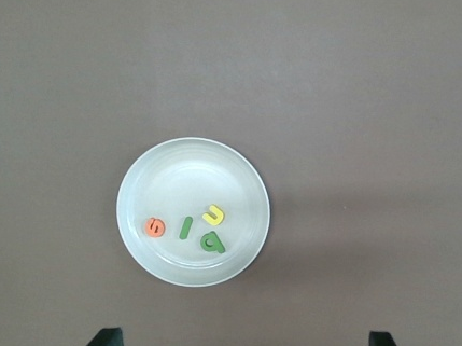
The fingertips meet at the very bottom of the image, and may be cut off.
depth from camera for the round raised-rim plate near <192, 183>
Answer: About 21.9 inches from the camera.
Does the direction the gripper faces take it within 2 inches of the round raised-rim plate near <192, 183>? Yes or no?
Answer: no
